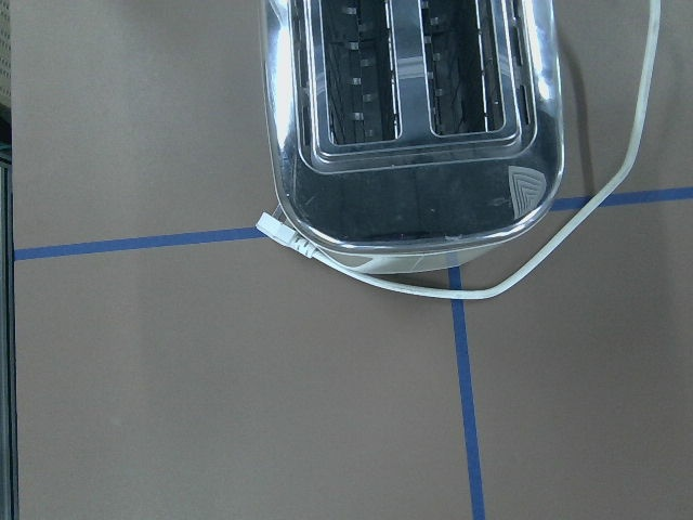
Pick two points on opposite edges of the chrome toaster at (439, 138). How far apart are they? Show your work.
Real size ~ 14.9 cm
Opposite edges: (269, 138), (563, 138)
Size in pixels = 563 - 269 = 294 px
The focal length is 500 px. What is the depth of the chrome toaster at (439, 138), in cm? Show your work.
Depth = focal length * real size / size in pixels = 500 * 14.9 / 294 = 25.3 cm
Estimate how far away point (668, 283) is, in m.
0.414
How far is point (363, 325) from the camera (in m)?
0.429
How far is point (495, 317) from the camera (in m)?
0.422
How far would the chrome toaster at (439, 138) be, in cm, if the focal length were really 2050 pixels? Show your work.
Depth = focal length * real size / size in pixels = 2050 * 14.9 / 294 = 103.9 cm
